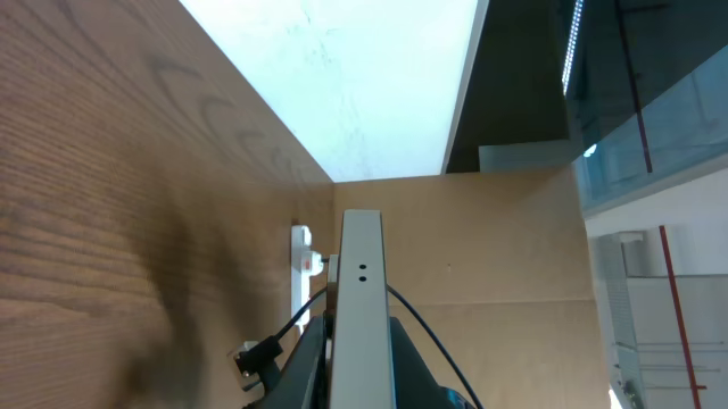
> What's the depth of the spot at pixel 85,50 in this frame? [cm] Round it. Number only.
30
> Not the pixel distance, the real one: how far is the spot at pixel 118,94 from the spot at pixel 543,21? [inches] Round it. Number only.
56
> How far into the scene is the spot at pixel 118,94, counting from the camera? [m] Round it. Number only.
0.33
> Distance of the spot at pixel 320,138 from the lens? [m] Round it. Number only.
0.88
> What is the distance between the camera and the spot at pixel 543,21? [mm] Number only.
1315
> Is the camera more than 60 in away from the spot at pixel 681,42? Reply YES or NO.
YES
